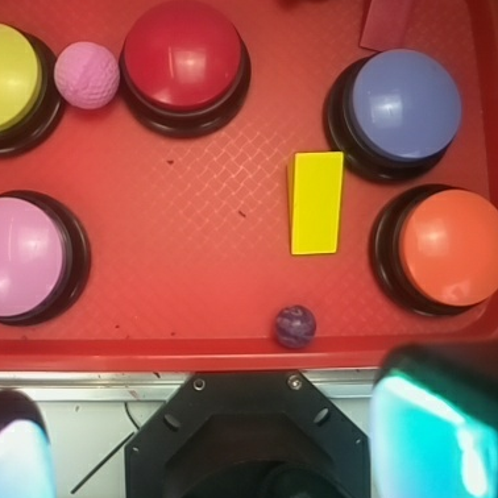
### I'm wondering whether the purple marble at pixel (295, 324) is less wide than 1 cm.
No.

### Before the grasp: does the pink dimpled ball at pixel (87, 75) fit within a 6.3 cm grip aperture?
Yes.

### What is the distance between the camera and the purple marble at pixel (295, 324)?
27.0 cm.

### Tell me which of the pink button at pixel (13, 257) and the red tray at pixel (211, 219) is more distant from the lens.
The red tray.

